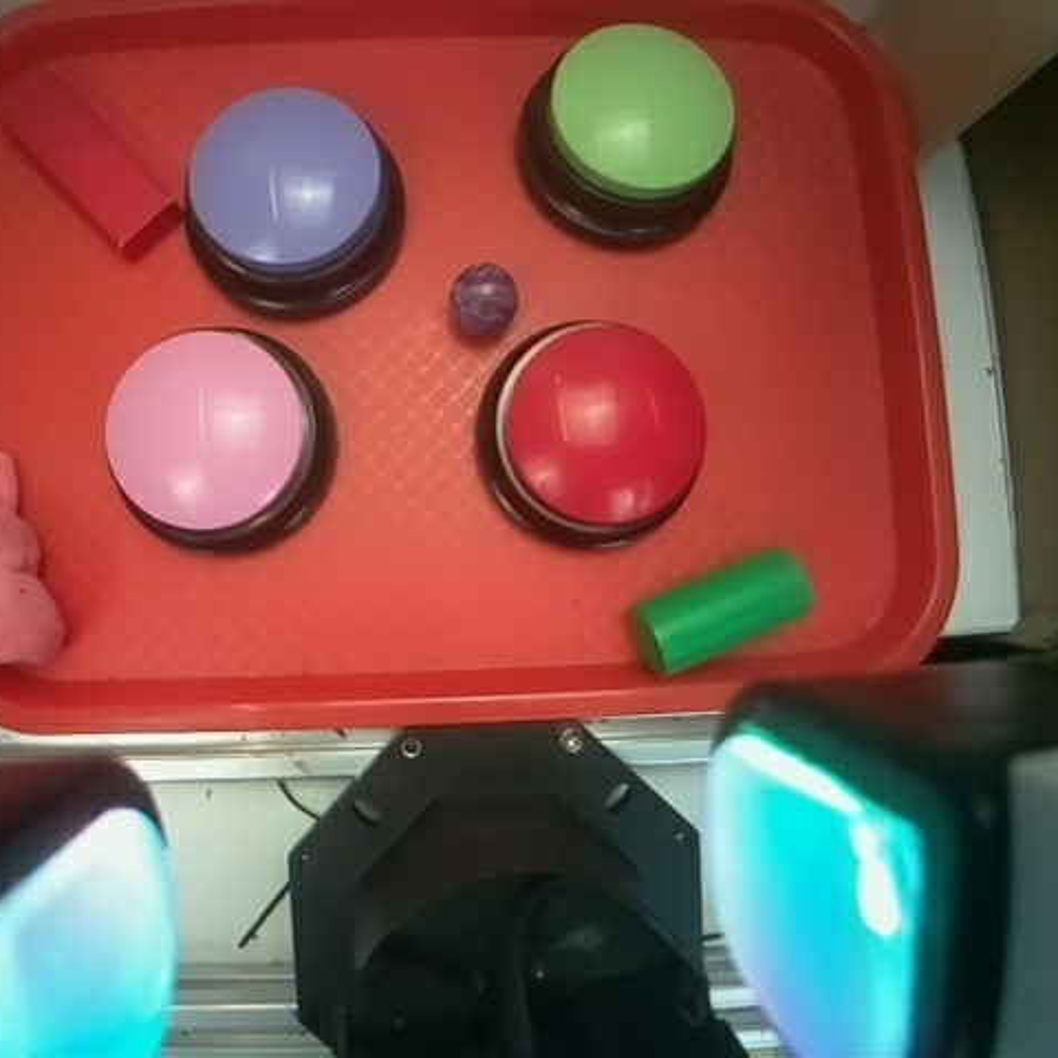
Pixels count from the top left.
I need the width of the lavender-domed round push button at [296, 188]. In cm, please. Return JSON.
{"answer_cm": 7.8}
